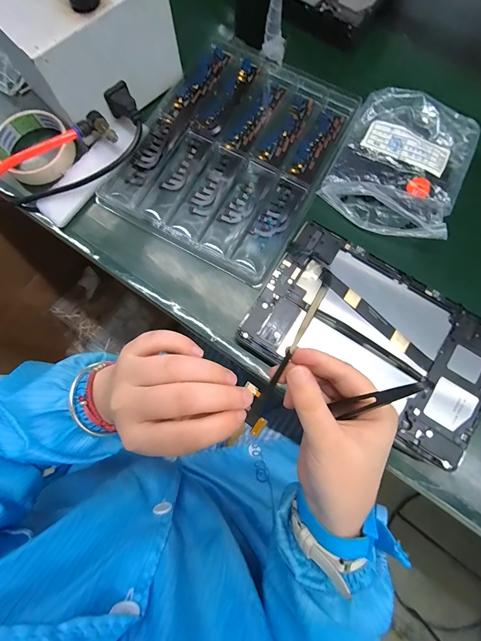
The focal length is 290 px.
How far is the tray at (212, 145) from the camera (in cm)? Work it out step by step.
Edge pixels: (287, 66), (189, 251)
Real size ≈ 24.9 cm
Size in the image = √((287 − 189)² + (251 − 66)²) = 209 px
Distance from the camera = focal length × real size / size in the image = 290 × 24.9 / 209 = 34.6 cm
